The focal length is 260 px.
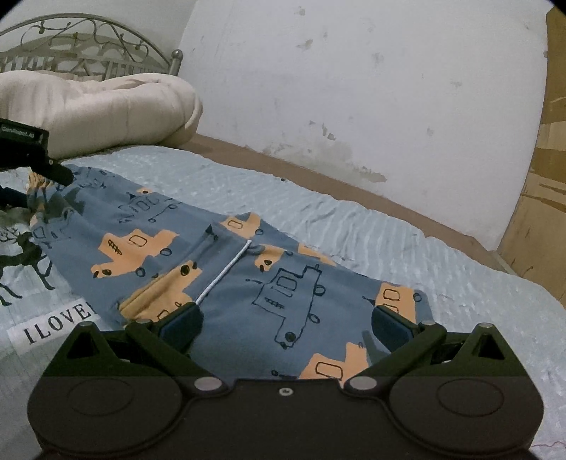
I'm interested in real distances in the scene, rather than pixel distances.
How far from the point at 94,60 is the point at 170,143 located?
0.942 meters

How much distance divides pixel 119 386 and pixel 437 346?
0.311 ft

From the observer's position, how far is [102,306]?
13.0cm

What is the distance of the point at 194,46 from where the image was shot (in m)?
1.398

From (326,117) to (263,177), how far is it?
90.3 centimetres

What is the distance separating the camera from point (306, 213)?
0.436 meters

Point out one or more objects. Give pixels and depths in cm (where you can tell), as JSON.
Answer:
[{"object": "light blue bedspread", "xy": [354, 219], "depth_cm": 47.0}, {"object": "wooden panel", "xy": [545, 177]}, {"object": "metal headboard", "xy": [88, 39]}, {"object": "stained white wall", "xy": [354, 88], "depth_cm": 117.8}]

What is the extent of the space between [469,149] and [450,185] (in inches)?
8.78

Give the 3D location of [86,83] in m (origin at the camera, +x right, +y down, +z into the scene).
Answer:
(-0.867, -0.685, 0.735)

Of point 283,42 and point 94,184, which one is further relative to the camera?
point 283,42

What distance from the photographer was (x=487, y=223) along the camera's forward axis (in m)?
1.103

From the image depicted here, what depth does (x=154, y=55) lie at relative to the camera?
1260mm

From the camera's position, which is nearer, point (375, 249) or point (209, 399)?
point (209, 399)

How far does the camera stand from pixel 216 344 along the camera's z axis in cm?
14.0

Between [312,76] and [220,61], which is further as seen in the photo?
[220,61]

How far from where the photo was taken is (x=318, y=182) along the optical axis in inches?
42.67

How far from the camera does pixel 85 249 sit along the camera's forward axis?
0.517 ft

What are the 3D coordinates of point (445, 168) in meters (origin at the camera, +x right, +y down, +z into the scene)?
(0.801, -0.369, 1.127)
